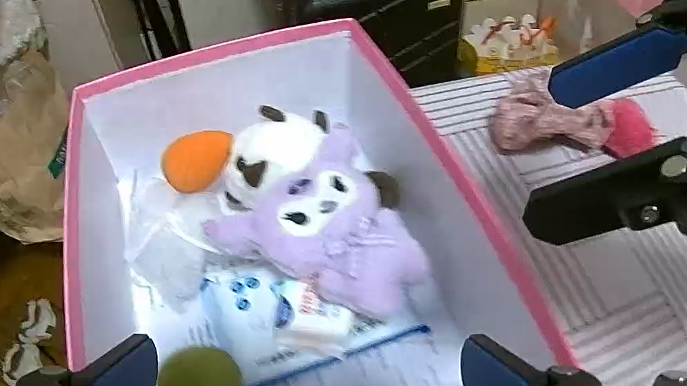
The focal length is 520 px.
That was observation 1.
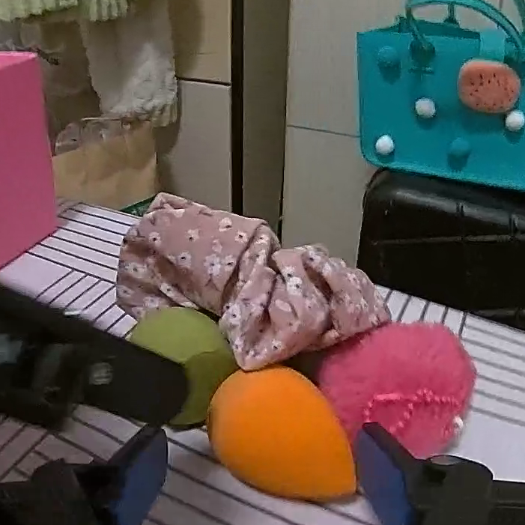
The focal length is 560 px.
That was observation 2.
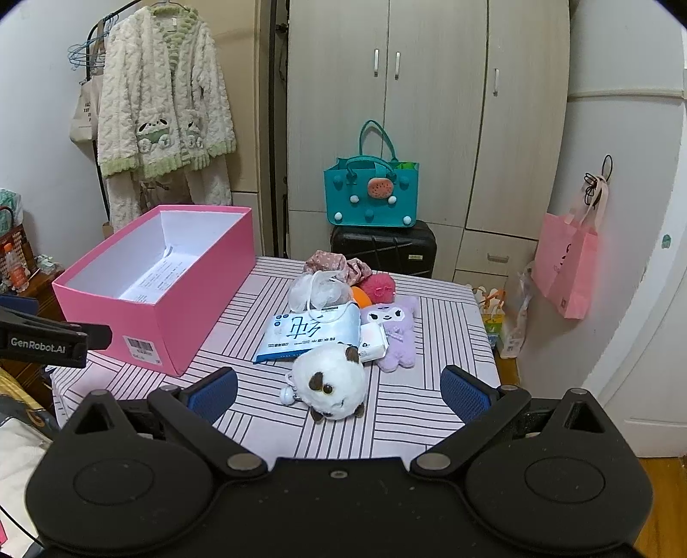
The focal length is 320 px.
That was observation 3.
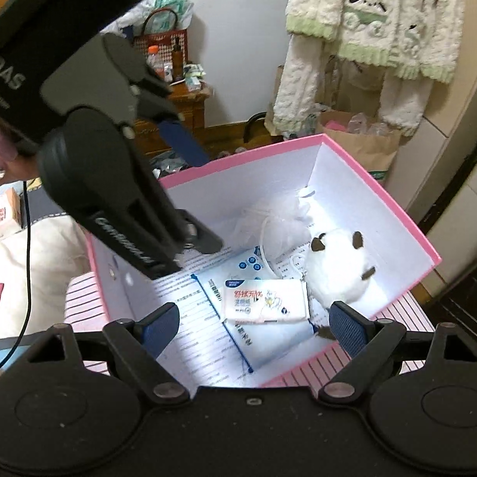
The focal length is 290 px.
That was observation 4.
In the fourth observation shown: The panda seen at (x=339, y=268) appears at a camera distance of 27.6 centimeters.
